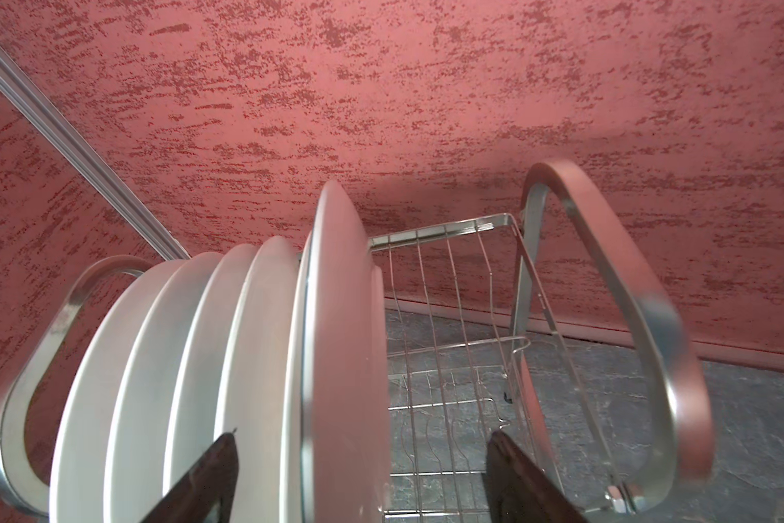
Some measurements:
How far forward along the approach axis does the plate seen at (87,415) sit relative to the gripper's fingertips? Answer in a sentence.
I'd say 3 centimeters.
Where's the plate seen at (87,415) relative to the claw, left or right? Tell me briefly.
Going by the photo, left.
